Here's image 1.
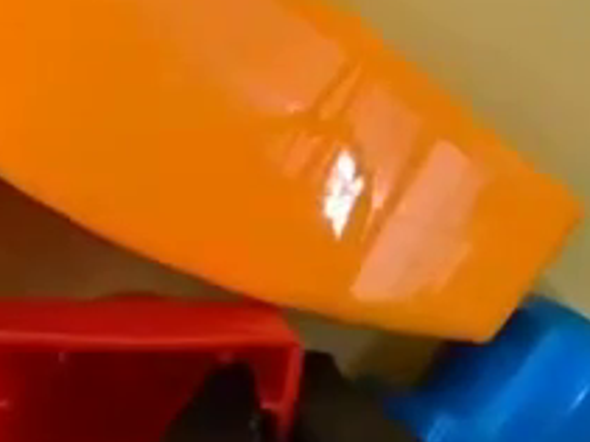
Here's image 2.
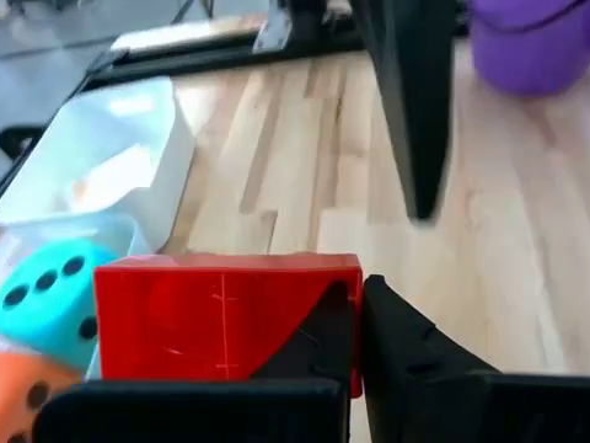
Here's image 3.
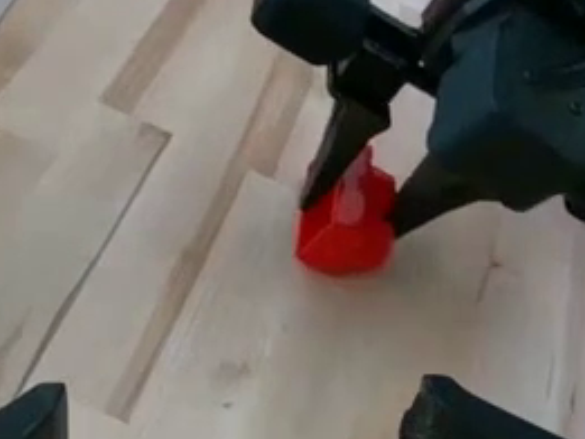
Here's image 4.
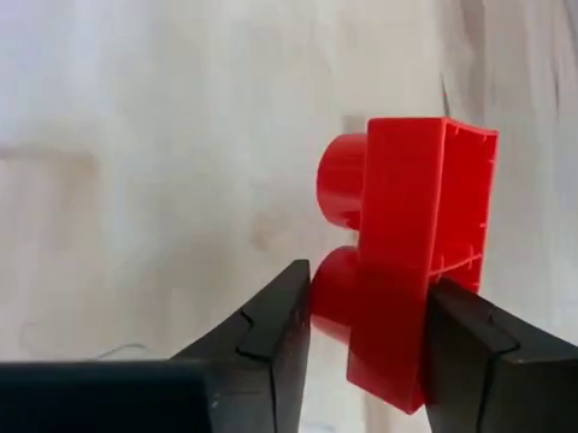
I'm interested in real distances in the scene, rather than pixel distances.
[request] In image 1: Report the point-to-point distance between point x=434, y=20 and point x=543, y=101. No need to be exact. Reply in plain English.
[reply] The real-world distance between point x=434, y=20 and point x=543, y=101 is approximately 2 cm.
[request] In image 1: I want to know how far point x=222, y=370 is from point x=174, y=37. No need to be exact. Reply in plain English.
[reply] The distance separating point x=222, y=370 and point x=174, y=37 is roughly 4 cm.
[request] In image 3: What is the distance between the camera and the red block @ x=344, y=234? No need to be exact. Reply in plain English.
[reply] The picture puts the red block @ x=344, y=234 at a depth of 34 cm.
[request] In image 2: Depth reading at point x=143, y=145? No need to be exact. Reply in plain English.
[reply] The scene depth at point x=143, y=145 is 49 cm.
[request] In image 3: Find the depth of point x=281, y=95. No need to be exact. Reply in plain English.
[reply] The camera's distance to point x=281, y=95 comes out to 42 cm.
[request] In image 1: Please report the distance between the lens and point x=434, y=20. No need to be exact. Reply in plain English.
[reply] As far as I can tell, point x=434, y=20 is 14 cm from the camera.
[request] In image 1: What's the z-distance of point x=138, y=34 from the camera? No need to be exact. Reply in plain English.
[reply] Relative to the camera, point x=138, y=34 sits at a depth of 10 cm.
